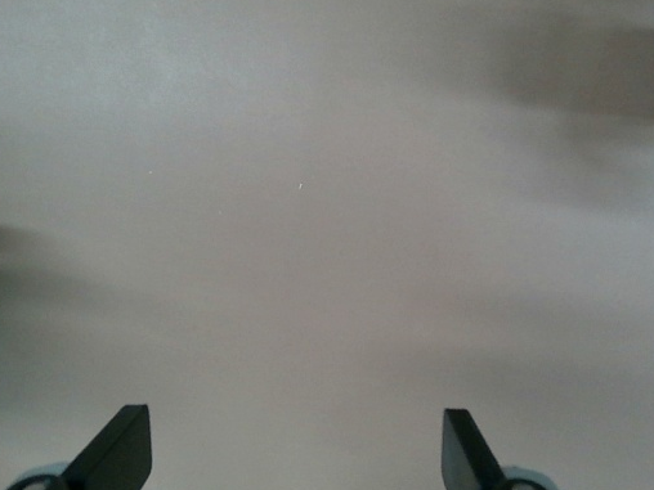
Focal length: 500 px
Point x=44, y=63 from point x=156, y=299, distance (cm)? 30
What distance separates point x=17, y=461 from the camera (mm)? 649
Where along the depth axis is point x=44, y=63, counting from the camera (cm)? 56
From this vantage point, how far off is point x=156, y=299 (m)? 0.60
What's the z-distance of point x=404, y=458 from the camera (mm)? 610
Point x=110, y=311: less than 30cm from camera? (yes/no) No.
